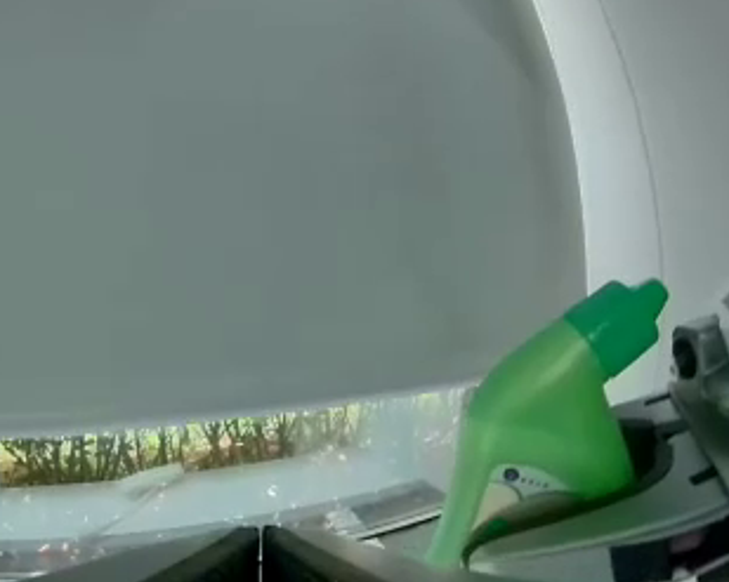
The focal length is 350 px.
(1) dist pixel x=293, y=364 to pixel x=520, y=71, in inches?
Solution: I get 13.6 inches.
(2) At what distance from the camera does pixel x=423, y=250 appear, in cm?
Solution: Roughly 25.8 centimeters from the viewpoint.
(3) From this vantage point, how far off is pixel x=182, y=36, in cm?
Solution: 18.6 centimeters, roughly.
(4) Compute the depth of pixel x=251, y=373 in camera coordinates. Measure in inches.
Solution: Its depth is about 7.6 inches.
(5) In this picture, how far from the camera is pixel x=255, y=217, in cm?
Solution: Looks like 20.1 centimeters.
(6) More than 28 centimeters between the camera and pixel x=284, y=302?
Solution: No
